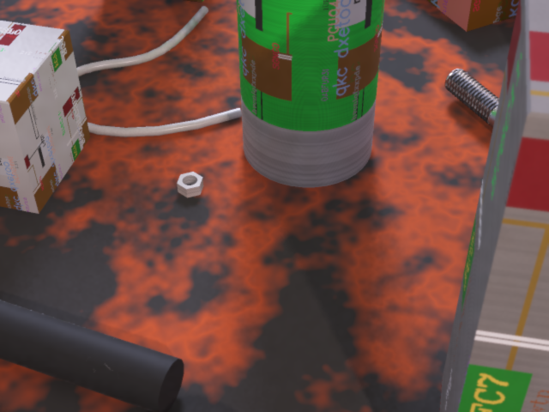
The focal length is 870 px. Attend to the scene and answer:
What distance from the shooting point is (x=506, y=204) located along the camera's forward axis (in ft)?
0.738

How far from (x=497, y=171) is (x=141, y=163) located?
0.931 feet

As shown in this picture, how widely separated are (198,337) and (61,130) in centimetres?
15.0

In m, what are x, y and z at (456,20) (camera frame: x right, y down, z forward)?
(0.127, -0.130, 0.609)

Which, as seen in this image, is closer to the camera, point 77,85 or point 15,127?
point 15,127

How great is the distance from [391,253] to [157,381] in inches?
5.79

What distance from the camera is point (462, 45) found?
1.942ft

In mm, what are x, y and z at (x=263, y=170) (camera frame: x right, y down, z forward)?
(-6, -20, 493)

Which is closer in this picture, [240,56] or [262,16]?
[262,16]

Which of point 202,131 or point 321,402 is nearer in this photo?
point 321,402

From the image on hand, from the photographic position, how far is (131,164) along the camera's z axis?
1.656 feet

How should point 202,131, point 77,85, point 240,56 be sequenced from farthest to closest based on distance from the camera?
point 202,131, point 77,85, point 240,56

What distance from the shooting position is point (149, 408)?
0.372 metres

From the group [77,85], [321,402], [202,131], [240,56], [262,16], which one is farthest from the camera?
[202,131]

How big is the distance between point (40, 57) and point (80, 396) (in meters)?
0.177

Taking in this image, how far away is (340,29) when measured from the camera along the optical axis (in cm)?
42.1

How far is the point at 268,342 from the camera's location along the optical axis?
41.0 centimetres

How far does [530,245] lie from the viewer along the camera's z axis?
0.233 meters

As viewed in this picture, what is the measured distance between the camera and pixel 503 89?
273mm

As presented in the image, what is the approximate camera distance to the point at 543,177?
0.710ft

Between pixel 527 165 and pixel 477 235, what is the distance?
89 millimetres

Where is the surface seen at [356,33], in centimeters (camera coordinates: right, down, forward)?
(4.0, -8.4, 42.8)

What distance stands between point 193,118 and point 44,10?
17.4 cm
